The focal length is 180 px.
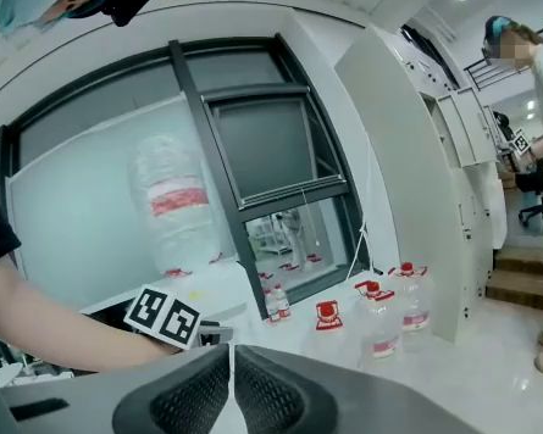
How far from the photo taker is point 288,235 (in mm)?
1720

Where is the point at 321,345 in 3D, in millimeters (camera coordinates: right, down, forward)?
(247, 553, 698)

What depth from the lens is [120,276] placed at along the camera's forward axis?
936 mm

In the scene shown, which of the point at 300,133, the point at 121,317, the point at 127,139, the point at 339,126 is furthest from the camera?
the point at 300,133

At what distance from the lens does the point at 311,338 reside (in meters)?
0.764

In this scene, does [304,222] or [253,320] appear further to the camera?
[304,222]

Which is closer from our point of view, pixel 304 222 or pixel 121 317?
pixel 121 317

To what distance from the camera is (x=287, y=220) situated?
5.612 ft

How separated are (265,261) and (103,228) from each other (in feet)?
4.392

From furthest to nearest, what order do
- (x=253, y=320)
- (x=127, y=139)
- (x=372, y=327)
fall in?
(x=127, y=139) → (x=372, y=327) → (x=253, y=320)

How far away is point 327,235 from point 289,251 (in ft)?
1.405

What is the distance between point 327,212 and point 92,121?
222.4 cm

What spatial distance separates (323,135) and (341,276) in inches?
45.17

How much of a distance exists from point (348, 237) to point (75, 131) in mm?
2528

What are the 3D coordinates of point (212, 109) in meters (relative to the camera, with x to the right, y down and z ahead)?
(-0.389, -0.802, 1.237)

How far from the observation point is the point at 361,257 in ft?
5.052

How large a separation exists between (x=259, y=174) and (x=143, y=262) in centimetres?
105.9

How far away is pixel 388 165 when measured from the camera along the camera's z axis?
116.4 centimetres

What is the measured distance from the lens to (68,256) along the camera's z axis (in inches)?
31.69

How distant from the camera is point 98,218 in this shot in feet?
3.057

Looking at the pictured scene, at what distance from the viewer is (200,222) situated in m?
0.565

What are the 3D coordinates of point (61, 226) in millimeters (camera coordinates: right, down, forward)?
(-1497, -14, 812)

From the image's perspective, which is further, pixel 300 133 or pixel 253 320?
pixel 300 133
